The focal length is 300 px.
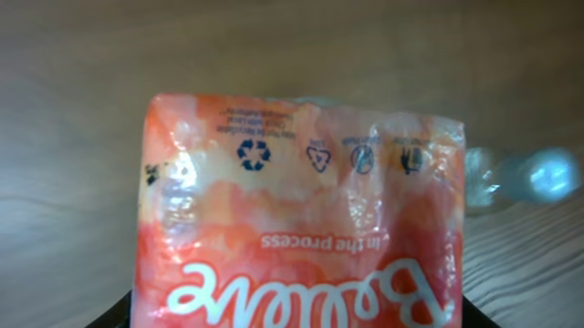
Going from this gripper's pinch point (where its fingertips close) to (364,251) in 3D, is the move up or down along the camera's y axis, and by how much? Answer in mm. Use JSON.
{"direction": "up", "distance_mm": 19}

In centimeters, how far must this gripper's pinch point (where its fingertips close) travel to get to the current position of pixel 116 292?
22.8

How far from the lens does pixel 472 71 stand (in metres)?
0.36

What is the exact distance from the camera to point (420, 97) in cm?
34.3

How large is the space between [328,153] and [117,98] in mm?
276

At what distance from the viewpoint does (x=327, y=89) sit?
1.032 ft

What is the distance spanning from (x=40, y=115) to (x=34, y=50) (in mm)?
57

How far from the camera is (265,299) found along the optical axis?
0.04m

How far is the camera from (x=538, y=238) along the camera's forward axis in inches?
14.58

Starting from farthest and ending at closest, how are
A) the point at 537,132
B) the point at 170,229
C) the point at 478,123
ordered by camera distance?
the point at 537,132, the point at 478,123, the point at 170,229

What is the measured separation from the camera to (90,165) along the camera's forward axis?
0.25m

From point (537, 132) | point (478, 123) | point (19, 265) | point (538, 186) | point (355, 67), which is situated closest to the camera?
point (538, 186)

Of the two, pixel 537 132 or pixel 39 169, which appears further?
pixel 537 132

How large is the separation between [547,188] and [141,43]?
12.93 inches

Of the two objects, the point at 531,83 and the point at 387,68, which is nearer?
the point at 387,68

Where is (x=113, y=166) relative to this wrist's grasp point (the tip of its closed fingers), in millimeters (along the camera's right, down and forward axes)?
(-156, -32, 163)

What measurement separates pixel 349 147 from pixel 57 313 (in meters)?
0.30

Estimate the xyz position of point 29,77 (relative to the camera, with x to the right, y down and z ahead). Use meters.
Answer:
(-0.223, -0.074, 0.249)

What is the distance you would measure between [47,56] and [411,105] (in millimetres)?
359

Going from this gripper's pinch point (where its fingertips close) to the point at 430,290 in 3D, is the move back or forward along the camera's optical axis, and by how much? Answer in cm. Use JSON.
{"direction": "back", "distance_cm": 4.5}

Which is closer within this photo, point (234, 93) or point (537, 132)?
point (234, 93)

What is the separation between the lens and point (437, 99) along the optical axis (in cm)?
34.8

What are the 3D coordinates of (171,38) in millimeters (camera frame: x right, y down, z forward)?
(-116, -120, 280)

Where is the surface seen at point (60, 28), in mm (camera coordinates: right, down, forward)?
(-204, -120, 258)

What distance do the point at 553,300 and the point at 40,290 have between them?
1.811 ft

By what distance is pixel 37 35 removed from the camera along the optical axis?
9.98 inches

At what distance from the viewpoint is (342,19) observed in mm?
327
